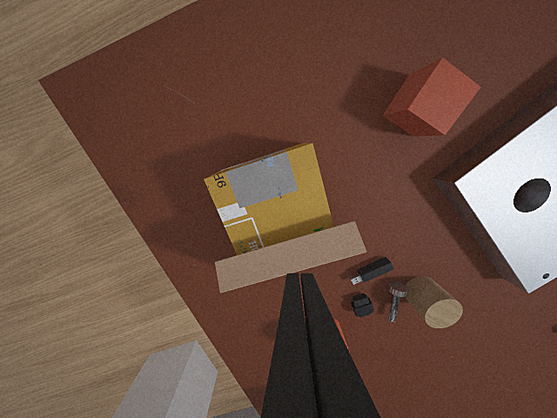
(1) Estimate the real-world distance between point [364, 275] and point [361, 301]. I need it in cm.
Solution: 3.9
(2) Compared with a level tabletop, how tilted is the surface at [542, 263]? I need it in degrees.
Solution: 0
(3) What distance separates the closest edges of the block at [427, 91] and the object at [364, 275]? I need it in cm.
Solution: 13.3
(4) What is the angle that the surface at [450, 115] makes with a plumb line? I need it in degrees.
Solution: 90
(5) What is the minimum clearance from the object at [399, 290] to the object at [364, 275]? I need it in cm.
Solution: 2.3
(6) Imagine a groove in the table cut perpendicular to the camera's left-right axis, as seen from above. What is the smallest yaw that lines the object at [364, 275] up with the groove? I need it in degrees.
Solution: 63
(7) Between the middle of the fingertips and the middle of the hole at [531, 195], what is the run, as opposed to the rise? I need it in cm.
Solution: 22.9
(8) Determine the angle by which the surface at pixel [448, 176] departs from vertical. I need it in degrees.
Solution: 0
